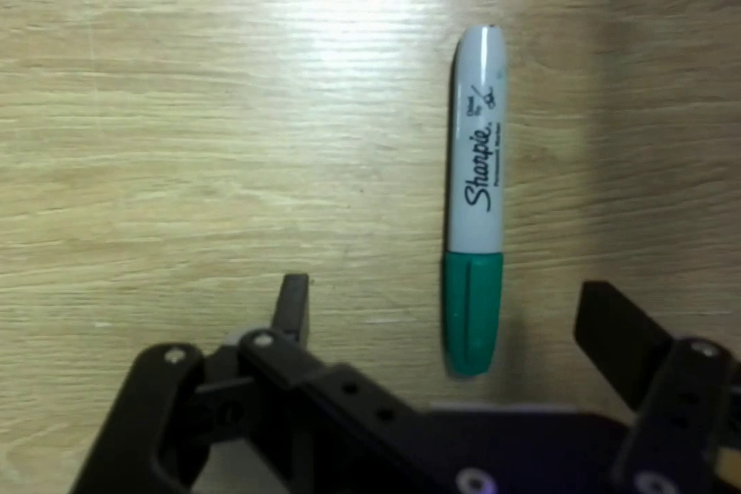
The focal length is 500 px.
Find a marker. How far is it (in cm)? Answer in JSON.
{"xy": [473, 256], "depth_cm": 19.7}
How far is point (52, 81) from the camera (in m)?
0.19
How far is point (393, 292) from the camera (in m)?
0.21
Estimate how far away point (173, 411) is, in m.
0.09
